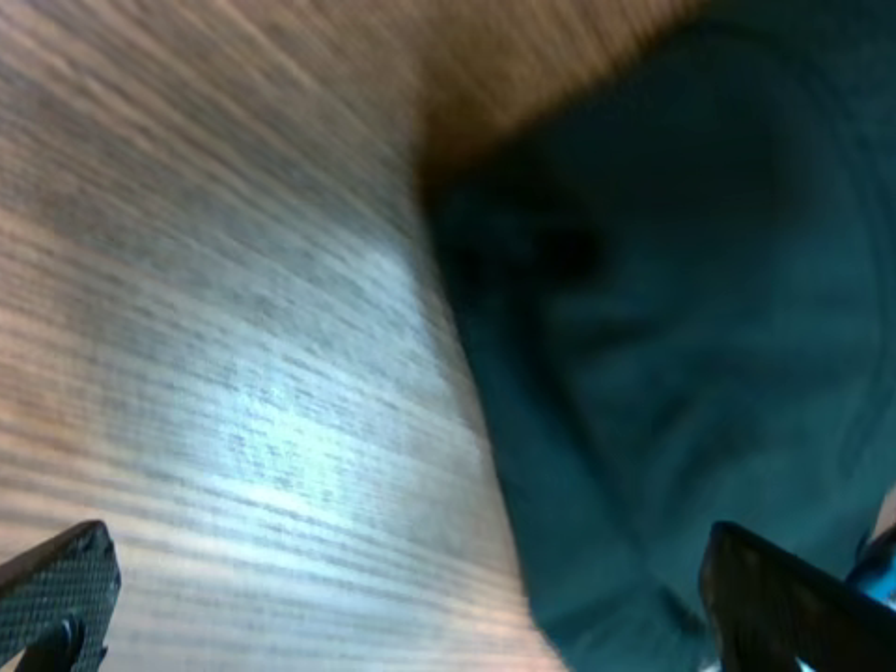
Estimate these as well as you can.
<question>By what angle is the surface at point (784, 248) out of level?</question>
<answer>6°</answer>
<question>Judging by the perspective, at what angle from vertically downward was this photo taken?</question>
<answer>48°</answer>
